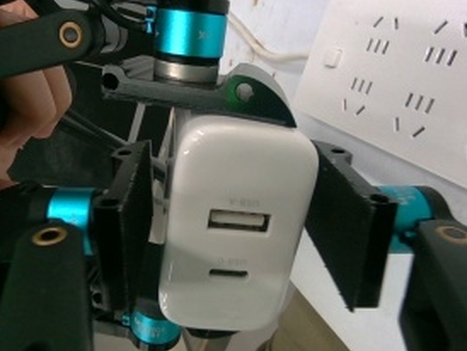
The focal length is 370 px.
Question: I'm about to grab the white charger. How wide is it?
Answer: 2.4 cm

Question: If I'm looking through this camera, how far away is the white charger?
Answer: It's about 6.2 cm away.

